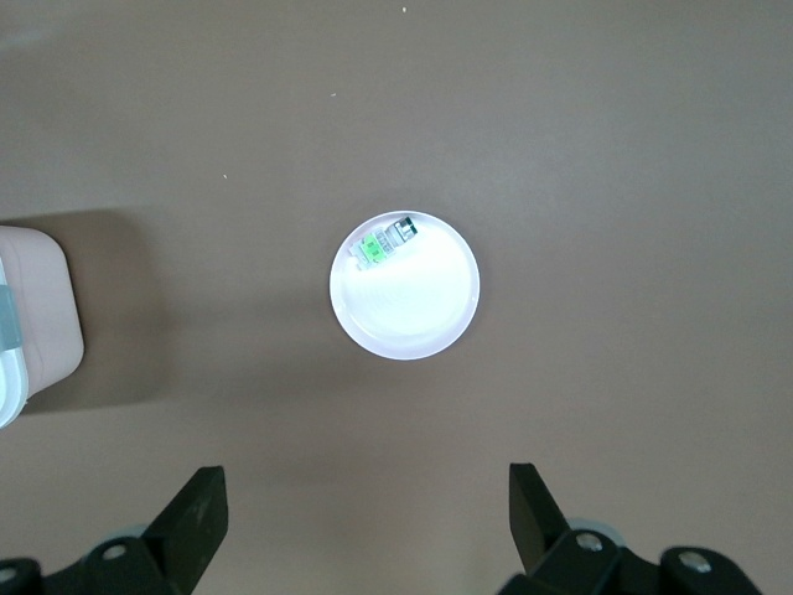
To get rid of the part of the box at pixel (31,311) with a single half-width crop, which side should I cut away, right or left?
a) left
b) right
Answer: a)
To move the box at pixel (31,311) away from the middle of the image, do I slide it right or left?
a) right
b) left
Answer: b)
